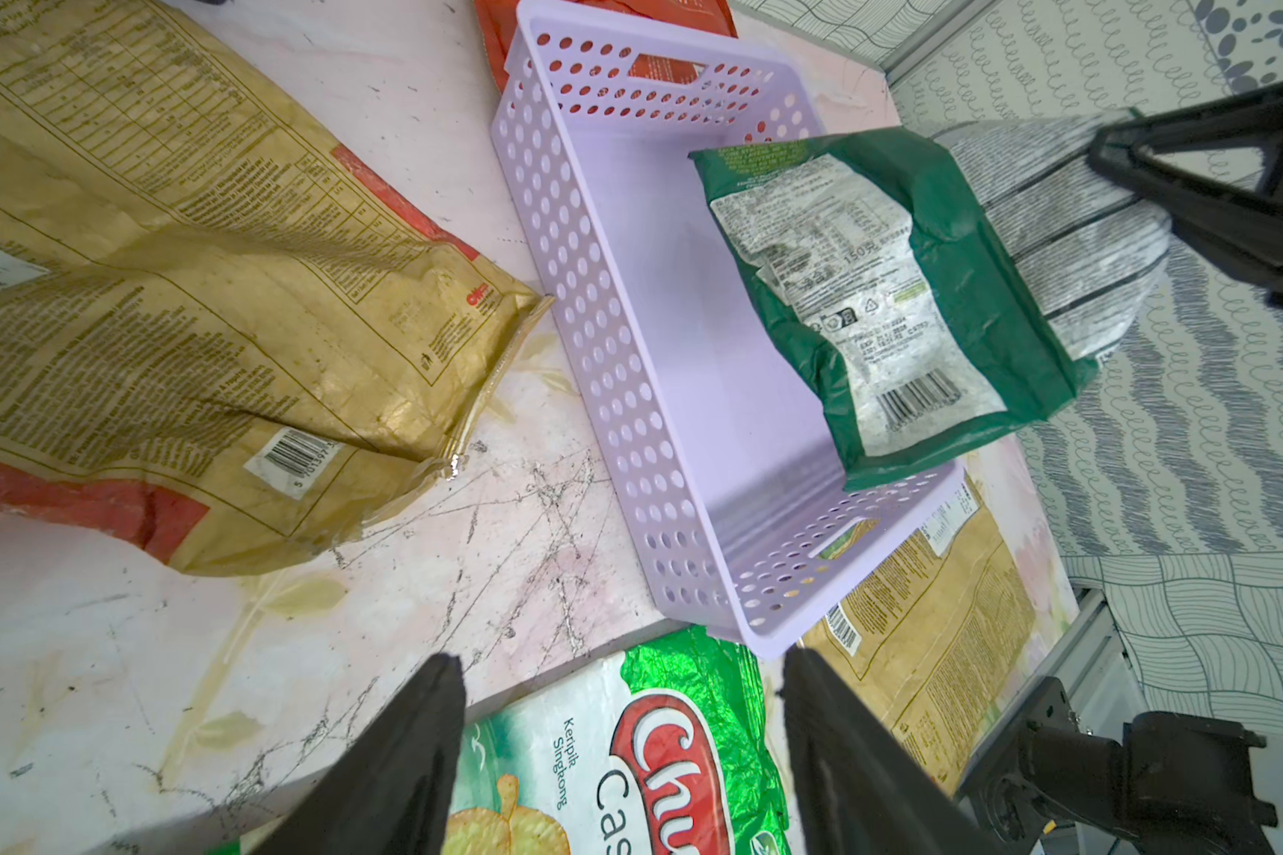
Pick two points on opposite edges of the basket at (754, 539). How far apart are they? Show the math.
Real span ≈ 34.2 cm
Opposite edges: (621, 14), (833, 605)
Span in the image = √((833 - 621)² + (605 - 14)²) = 628 px
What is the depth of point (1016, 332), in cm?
23.9
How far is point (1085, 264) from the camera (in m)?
0.23
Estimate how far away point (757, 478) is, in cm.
38.0
